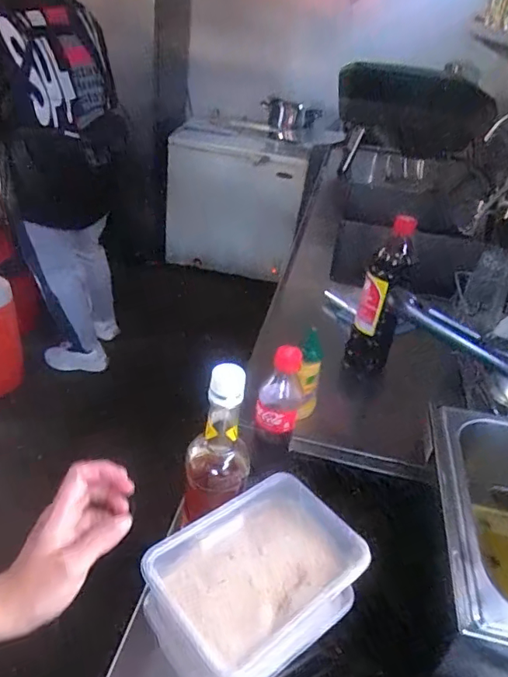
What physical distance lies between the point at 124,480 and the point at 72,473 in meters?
0.043

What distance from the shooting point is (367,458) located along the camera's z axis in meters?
0.723

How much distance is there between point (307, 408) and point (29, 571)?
48.3cm

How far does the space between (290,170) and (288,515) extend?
2.469 m

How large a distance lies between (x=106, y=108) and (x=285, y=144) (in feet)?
4.077

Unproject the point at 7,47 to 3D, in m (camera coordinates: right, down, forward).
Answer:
(-0.725, -0.853, 1.497)

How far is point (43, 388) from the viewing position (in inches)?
87.78

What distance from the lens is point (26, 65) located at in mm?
1500

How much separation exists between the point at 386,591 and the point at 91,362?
181.3cm

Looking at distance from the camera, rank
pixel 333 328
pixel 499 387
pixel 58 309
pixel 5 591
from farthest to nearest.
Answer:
pixel 58 309 → pixel 333 328 → pixel 499 387 → pixel 5 591

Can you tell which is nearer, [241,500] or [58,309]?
[241,500]

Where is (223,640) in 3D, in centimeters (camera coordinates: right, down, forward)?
(-2.3, 22.6, 36.5)

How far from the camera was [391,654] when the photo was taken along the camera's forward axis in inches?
19.54

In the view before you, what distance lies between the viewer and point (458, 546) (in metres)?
0.429

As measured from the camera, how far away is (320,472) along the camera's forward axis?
27.35 inches

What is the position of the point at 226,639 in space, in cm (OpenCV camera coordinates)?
(-2.1, 22.5, 36.7)

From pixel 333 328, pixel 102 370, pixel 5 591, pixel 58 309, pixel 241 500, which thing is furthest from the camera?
pixel 102 370

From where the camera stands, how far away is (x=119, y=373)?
2.320 metres

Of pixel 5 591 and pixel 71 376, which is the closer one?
pixel 5 591

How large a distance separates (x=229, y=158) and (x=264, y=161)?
0.616 ft

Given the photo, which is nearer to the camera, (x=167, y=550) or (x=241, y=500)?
(x=167, y=550)

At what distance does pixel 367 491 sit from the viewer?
67.1 cm

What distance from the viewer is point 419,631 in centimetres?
51.1
